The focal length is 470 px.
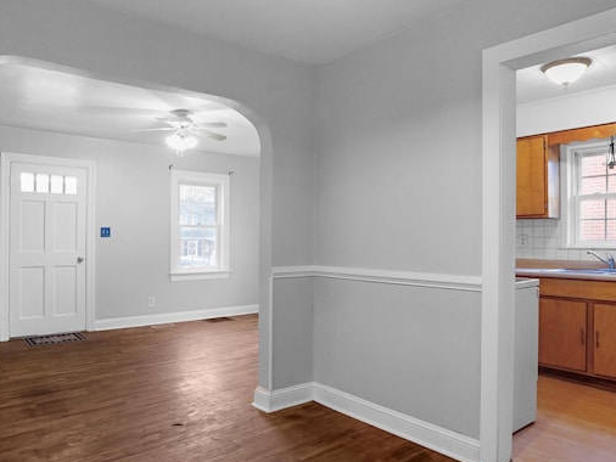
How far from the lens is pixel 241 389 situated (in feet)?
12.7

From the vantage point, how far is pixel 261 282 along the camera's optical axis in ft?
11.7

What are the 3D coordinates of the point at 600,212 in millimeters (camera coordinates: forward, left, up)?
(4594, -2924, 187)

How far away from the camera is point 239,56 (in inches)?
131

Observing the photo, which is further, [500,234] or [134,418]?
[134,418]

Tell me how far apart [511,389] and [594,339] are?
1.89m

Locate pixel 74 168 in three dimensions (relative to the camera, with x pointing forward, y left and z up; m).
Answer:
(6.25, 3.03, 0.81)

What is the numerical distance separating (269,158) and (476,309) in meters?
1.81

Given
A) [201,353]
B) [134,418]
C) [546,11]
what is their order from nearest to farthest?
1. [546,11]
2. [134,418]
3. [201,353]

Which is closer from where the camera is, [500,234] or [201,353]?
[500,234]

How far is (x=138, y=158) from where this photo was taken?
6.75 metres

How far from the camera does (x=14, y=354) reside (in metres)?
5.09

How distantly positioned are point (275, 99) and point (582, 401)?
3306 millimetres

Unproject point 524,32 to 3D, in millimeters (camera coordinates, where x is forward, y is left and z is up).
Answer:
(2402, -1110, 1021)

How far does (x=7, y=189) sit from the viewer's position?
5.82m

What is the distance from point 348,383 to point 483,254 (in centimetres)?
144

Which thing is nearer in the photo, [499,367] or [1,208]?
[499,367]

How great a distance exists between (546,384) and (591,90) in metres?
2.78

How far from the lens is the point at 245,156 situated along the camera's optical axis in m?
7.74

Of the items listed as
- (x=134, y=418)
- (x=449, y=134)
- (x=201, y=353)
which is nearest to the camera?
(x=449, y=134)

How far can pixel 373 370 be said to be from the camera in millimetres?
3188

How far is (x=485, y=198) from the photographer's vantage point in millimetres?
2529

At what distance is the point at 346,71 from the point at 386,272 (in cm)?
152
